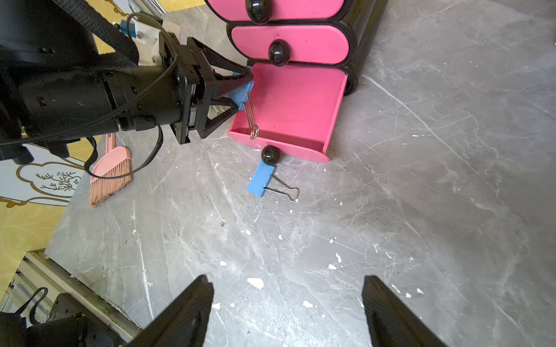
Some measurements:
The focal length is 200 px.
### Suppose the image is a map with north at the top. Is the blue clip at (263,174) north of the round black knob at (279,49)?
No.

### Suppose the gripper picks items starting from the bottom of the frame and working up. Which of the round black knob or the blue clip does it pick first?
The blue clip.

